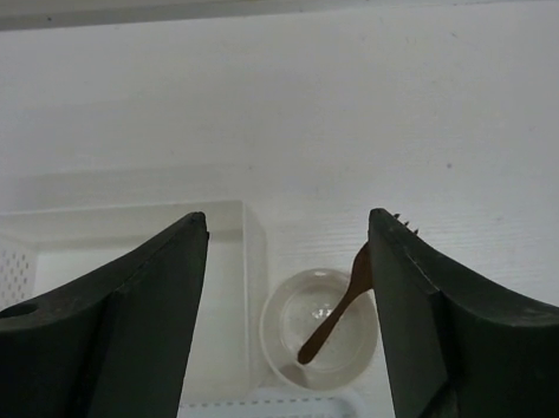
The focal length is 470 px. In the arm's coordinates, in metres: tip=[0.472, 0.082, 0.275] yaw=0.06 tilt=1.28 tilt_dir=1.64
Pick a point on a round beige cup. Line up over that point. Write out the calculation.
Round beige cup: at (297, 318)
Going straight down, the gripper lands at: (314, 304)
Offset right in the picture: about -0.015 m
Offset up in the picture: about -0.010 m
Picture right, in the arm's axes = (cos(yaw), sin(yaw)) = (cos(0.06), sin(0.06)) = (0.998, 0.060)
Picture up, in the arm's axes = (-sin(yaw), cos(yaw)) = (-0.060, 0.998)
Move = offset right * picture right + offset up * picture up = -0.015 * (0.998, 0.060) + (-0.010) * (-0.060, 0.998) = (-0.014, -0.011) m
New position = tip + move = (0.472, 0.082) + (-0.014, -0.011) = (0.458, 0.071) m
Length of the move = sqrt((-0.014)^2 + (-0.011)^2) = 0.018 m
Lined up to begin with (within 0.02 m)? 0.018 < 0.02, so yes
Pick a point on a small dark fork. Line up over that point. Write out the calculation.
Small dark fork: at (337, 311)
Going straight down, the gripper lands at: (314, 304)
Offset right in the picture: about 0.016 m
Offset up in the picture: about -0.010 m
Picture right, in the arm's axes = (cos(yaw), sin(yaw)) = (cos(0.06), sin(0.06)) = (0.998, 0.060)
Picture up, in the arm's axes = (-sin(yaw), cos(yaw)) = (-0.060, 0.998)
Move = offset right * picture right + offset up * picture up = 0.016 * (0.998, 0.060) + (-0.010) * (-0.060, 0.998) = (0.017, -0.009) m
New position = tip + move = (0.472, 0.082) + (0.017, -0.009) = (0.489, 0.073) m
Length of the move = sqrt(0.017^2 + (-0.009)^2) = 0.019 m
Lined up to begin with (within 0.02 m)? 0.019 < 0.02, so yes
